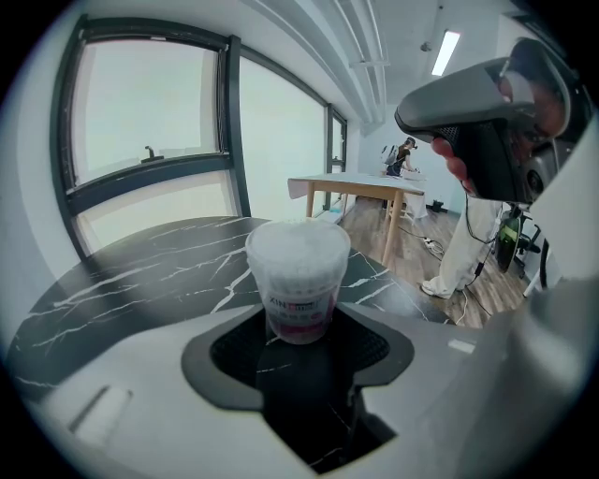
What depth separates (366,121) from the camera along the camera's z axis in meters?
2.675

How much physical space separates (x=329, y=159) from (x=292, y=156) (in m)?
0.947

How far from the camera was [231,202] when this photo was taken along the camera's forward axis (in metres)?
0.917

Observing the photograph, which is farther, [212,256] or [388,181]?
[388,181]

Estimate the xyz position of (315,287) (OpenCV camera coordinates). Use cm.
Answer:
(0.9, 2.7, 6.9)

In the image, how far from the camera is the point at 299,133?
4.426 ft

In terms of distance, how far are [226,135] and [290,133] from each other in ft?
2.564

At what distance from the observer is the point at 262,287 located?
7.9 cm

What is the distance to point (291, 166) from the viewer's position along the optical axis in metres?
1.390

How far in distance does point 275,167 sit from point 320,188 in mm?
571

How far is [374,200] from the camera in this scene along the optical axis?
137.07 inches

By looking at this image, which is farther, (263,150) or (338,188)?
(263,150)

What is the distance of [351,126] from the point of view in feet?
7.744

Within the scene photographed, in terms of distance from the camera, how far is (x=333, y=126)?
2039 millimetres

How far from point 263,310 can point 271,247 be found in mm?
55

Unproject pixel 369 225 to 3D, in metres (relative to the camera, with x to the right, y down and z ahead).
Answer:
(1.106, -0.152, 2.085)

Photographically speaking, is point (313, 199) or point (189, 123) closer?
point (189, 123)
